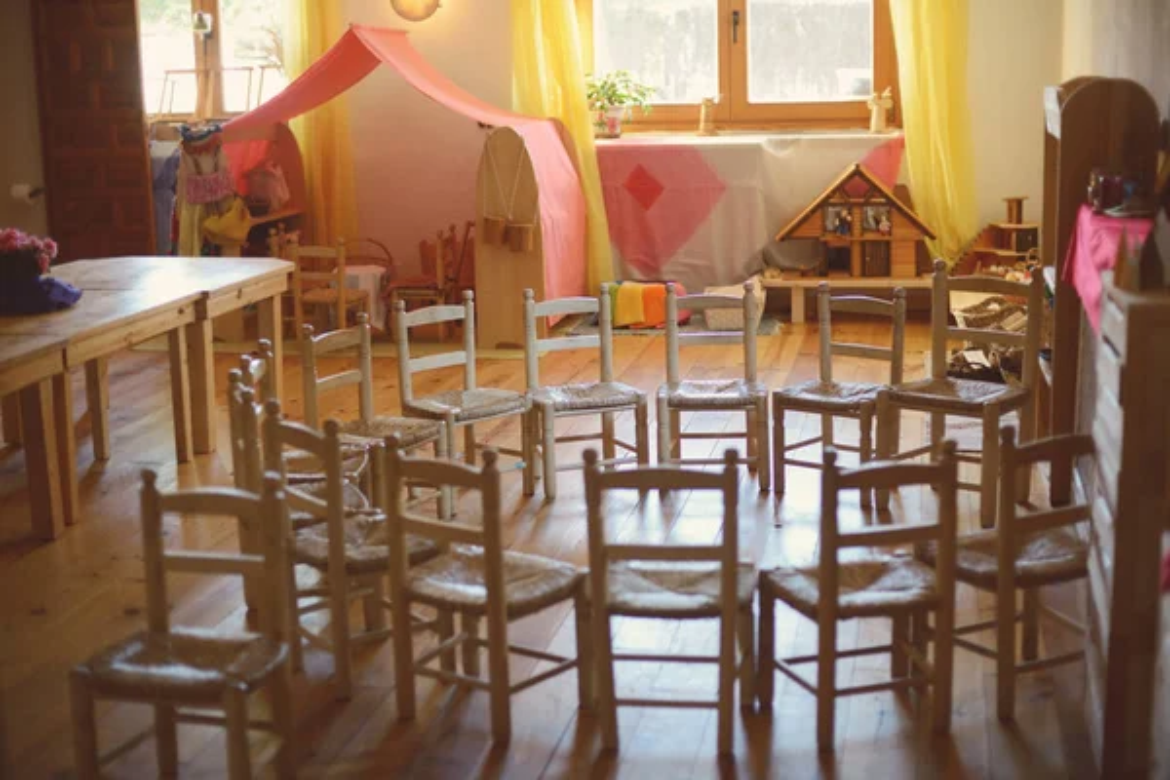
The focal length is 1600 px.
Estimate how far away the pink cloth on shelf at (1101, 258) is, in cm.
400.8
